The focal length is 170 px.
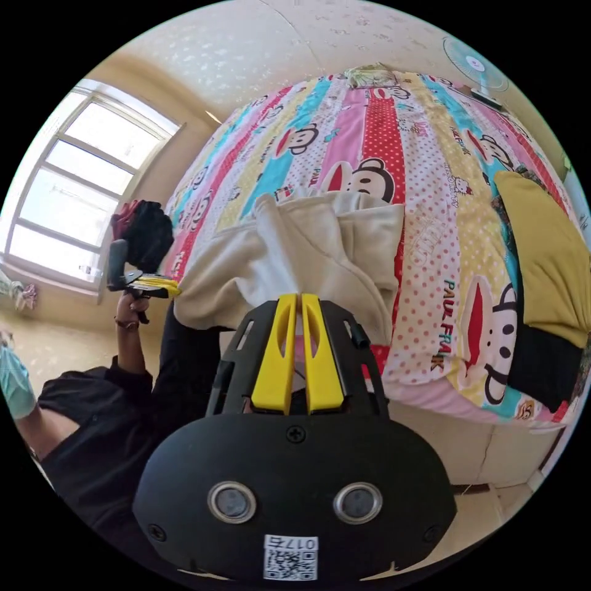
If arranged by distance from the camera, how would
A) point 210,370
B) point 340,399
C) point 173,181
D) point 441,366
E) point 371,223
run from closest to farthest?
point 340,399
point 441,366
point 371,223
point 210,370
point 173,181

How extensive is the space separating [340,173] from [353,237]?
0.214 m

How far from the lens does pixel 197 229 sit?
22.86 inches

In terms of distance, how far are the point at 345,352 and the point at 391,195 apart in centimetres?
36.2

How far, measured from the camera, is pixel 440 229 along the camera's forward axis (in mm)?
235

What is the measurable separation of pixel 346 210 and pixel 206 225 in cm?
50.7

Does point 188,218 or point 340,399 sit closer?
point 340,399

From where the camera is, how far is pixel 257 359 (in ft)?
0.244

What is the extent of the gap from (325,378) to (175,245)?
88.3 cm

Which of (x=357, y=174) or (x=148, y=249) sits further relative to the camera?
(x=148, y=249)

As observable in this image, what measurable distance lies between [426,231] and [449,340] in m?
0.193

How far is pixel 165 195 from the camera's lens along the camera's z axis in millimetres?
1109

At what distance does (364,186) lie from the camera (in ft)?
1.025

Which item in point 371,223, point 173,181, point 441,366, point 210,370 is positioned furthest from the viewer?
point 173,181

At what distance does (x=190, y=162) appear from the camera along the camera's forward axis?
3.711 ft

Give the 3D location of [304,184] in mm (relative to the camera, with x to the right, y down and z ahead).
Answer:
(21, -306, 392)

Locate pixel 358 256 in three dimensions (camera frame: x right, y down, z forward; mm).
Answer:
(104, -75, 271)

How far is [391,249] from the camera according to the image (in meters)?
0.247

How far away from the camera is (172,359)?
19.29 inches

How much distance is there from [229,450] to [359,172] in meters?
0.479

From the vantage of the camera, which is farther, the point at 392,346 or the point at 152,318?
the point at 152,318

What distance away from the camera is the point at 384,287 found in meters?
0.245

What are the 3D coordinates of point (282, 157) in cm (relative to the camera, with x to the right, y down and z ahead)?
(-4.7, -47.6, 45.6)
